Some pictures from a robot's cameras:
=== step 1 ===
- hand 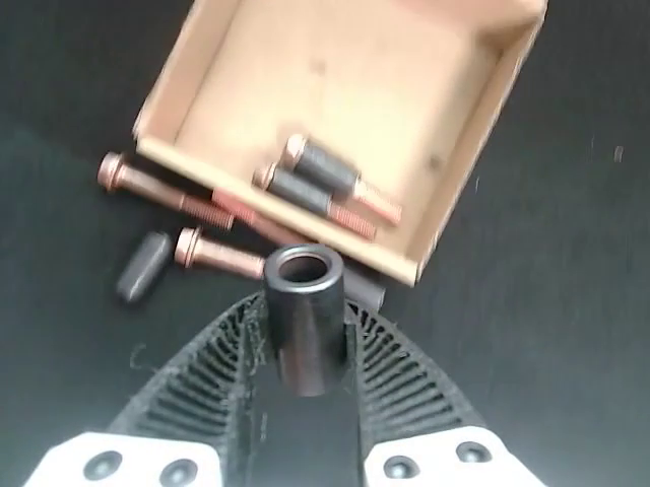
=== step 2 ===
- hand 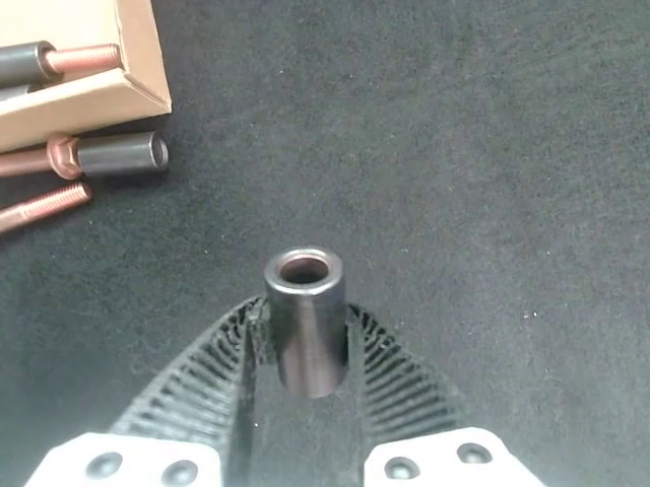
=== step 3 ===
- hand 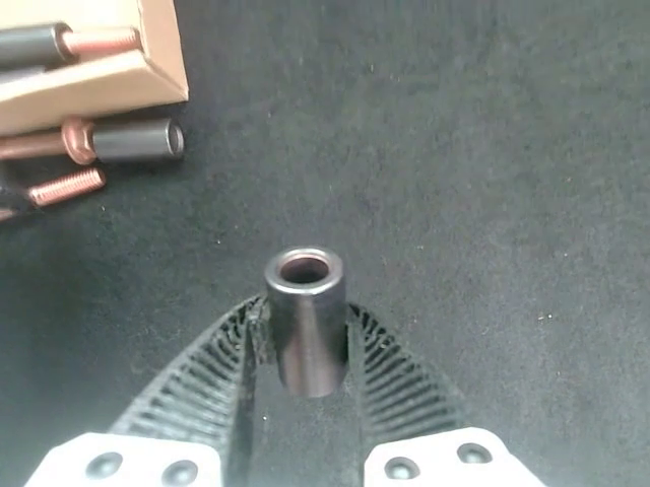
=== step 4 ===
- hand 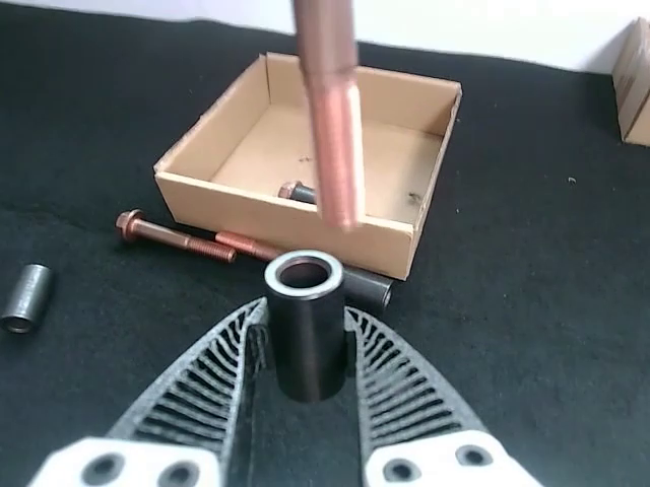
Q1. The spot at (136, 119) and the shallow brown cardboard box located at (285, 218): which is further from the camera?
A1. The spot at (136, 119)

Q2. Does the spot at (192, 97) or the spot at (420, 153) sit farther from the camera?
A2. The spot at (192, 97)

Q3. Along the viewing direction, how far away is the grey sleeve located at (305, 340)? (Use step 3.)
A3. ~11.3 cm

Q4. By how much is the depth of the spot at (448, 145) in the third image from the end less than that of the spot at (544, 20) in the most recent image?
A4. 20.0 cm

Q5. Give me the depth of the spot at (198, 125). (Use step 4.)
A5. ~31.3 cm

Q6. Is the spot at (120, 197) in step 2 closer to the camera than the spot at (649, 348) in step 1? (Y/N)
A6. Y

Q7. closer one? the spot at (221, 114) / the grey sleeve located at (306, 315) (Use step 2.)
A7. The grey sleeve located at (306, 315)

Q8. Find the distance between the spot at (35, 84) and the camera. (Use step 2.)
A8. ~21.1 cm

